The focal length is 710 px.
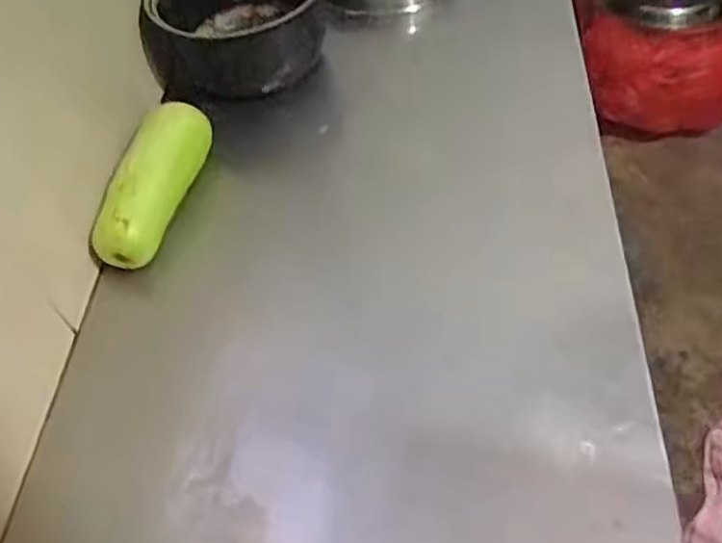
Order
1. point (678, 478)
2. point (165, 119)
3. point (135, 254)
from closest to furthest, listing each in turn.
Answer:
point (678, 478)
point (135, 254)
point (165, 119)

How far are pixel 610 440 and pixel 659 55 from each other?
308 mm

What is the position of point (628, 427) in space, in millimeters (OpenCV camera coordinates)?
(220, 129, 587)

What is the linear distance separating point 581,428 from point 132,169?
533 millimetres

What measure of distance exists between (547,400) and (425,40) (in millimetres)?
607

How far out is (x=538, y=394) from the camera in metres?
0.61

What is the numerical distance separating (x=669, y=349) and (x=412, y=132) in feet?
1.82

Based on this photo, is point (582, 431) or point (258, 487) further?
point (258, 487)

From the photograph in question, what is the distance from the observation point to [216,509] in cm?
58.0

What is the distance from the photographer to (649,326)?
0.56m

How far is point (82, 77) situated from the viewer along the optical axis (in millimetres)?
769

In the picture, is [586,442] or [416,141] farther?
[416,141]

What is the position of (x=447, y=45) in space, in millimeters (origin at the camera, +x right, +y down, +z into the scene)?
(124, -325, 1023)

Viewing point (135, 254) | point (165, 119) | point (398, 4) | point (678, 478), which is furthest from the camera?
point (398, 4)

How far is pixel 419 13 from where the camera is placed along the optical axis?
3.265ft

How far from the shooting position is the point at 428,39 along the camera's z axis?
102.5cm

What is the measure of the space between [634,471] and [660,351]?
97 millimetres

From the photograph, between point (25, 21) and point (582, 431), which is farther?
point (25, 21)

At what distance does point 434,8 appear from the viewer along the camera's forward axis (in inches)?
39.63

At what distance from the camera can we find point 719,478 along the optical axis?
31.9 cm

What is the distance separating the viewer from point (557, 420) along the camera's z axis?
607 millimetres

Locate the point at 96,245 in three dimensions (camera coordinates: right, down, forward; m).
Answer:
(-0.258, -0.025, 0.698)

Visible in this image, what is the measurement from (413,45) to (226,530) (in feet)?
2.31
